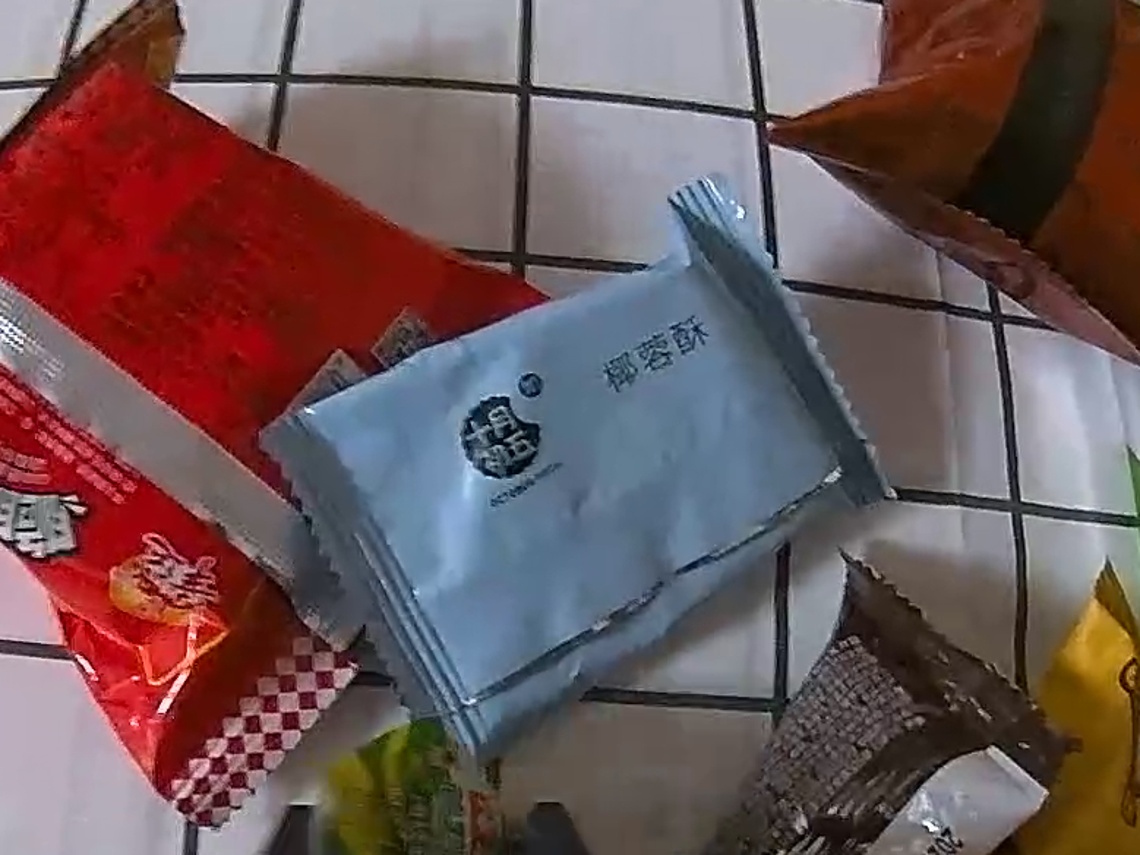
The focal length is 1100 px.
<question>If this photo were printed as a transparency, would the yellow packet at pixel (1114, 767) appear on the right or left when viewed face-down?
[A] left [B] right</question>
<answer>A</answer>
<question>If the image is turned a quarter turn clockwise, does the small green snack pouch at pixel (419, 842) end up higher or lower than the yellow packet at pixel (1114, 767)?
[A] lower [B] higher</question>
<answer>B</answer>
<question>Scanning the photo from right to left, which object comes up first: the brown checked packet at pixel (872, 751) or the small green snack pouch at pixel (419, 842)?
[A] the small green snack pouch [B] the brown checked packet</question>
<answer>B</answer>
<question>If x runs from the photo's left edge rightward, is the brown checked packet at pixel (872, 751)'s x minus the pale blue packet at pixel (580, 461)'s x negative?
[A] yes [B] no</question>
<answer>B</answer>
